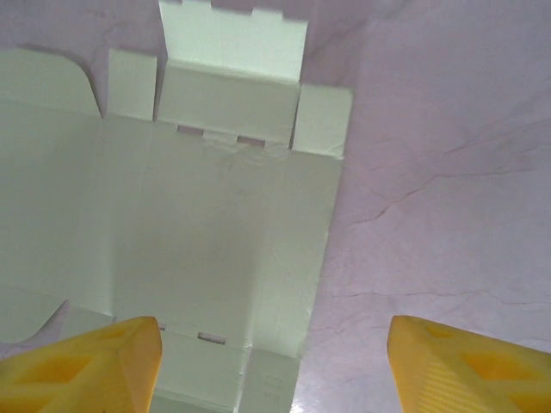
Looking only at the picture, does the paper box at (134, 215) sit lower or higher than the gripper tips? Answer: Higher.
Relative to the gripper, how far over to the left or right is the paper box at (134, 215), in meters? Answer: Left: 0.101m.
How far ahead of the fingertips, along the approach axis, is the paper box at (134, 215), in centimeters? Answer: 15.3cm.
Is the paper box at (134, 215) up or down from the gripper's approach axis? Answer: Down.
